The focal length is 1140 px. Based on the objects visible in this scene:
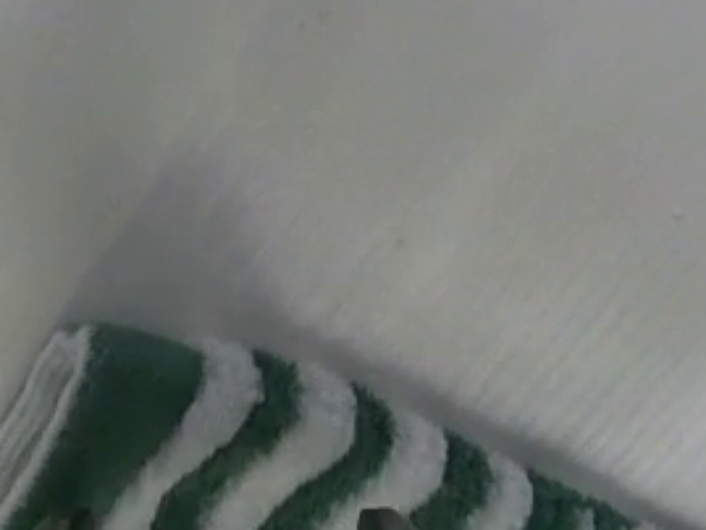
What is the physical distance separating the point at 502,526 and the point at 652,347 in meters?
0.036

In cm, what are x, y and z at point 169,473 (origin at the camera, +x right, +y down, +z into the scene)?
(-2.6, 3.0, 15.7)

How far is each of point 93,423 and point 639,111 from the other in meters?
0.088

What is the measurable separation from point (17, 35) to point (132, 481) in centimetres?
6.2

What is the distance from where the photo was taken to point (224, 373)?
0.157m

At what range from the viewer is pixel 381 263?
163 millimetres

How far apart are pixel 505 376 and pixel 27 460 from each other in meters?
0.072

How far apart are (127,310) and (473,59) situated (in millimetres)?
58

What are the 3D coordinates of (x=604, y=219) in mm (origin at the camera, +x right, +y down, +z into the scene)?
(36, -6, 171)

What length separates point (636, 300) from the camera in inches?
6.94

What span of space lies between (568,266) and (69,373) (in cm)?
7.4

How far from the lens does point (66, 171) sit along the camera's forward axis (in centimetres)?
14.7

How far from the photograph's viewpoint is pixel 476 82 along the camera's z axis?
0.521 feet

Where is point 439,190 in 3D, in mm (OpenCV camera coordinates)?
(12, -10, 162)

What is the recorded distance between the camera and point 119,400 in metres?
0.151

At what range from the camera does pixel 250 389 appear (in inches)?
6.19

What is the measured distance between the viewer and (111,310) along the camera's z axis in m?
0.154

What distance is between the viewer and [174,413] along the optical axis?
0.154 metres
